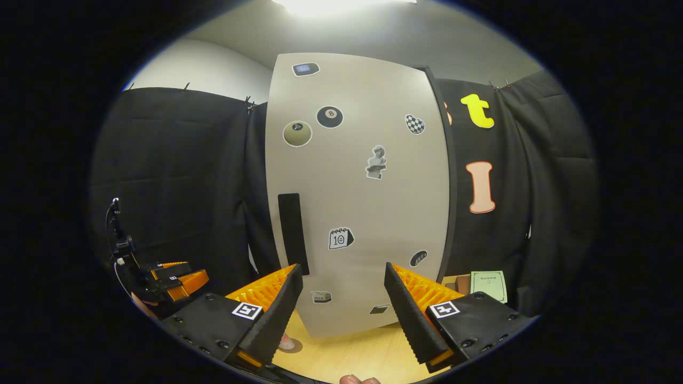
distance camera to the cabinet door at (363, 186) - 11.9 inches
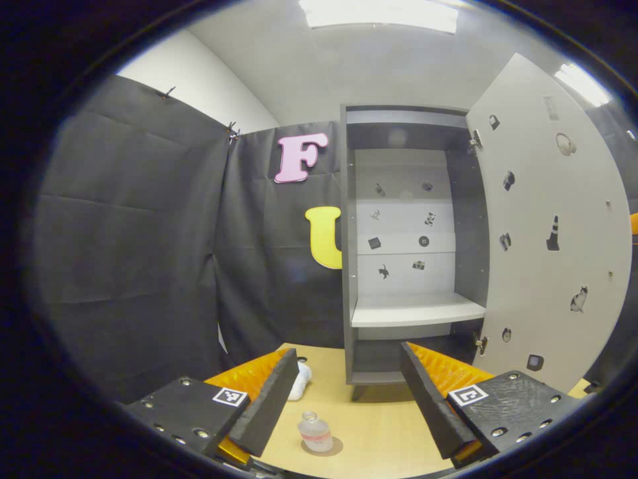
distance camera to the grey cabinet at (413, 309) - 20.4 inches
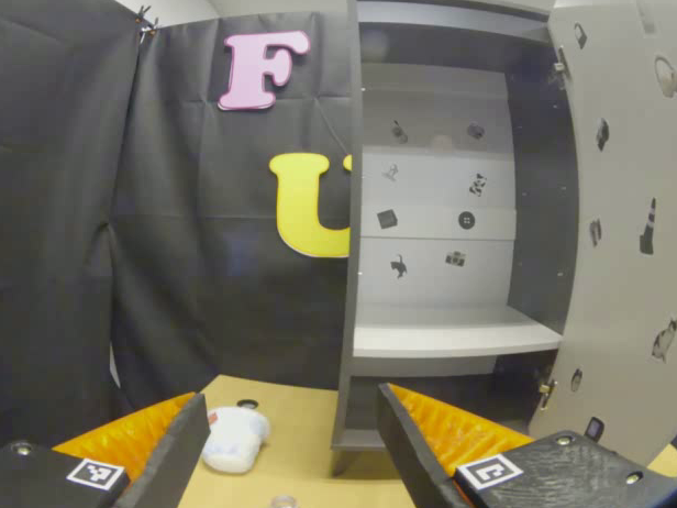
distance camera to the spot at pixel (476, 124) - 29.5 inches
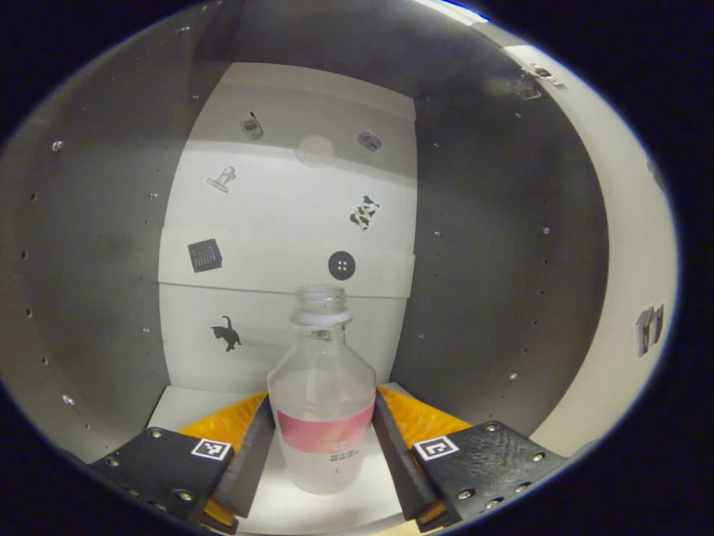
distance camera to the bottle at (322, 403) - 3.7 inches
